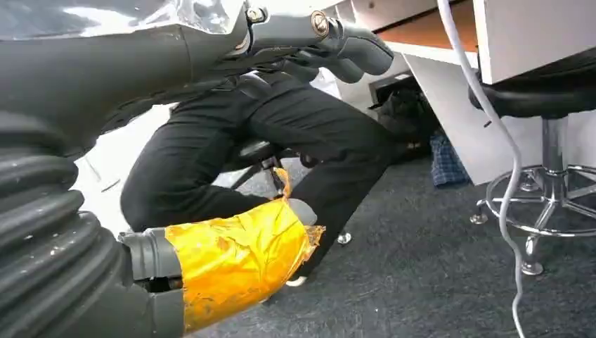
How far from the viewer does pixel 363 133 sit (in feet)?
2.179

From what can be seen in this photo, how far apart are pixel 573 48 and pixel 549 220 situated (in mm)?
665

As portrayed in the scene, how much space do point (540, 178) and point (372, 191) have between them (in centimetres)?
53.8

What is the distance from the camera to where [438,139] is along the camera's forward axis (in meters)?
1.135

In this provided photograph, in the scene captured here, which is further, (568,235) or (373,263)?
(373,263)

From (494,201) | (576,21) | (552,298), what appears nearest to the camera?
(576,21)

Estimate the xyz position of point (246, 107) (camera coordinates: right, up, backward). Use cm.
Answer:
(-14.6, 16.2, -77.6)

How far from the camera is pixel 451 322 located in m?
0.642

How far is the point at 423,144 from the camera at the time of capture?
1189 millimetres

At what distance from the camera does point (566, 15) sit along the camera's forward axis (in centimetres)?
25.6

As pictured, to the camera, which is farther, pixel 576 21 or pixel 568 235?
pixel 568 235

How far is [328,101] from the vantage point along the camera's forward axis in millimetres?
716

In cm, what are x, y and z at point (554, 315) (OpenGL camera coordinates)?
(49.1, -28.2, -58.2)

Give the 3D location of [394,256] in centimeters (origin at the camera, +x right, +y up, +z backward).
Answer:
(26.3, -24.7, -86.2)

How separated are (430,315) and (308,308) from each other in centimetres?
31.0

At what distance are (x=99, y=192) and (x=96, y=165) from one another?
259mm

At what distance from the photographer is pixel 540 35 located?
262 millimetres

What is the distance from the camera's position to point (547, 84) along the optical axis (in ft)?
1.761

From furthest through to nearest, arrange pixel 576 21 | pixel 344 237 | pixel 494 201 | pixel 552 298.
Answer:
pixel 344 237
pixel 494 201
pixel 552 298
pixel 576 21

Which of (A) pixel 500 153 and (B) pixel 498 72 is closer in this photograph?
(B) pixel 498 72

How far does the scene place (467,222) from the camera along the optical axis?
0.870 m

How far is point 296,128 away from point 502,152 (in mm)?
660

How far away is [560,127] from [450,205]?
1.280 ft
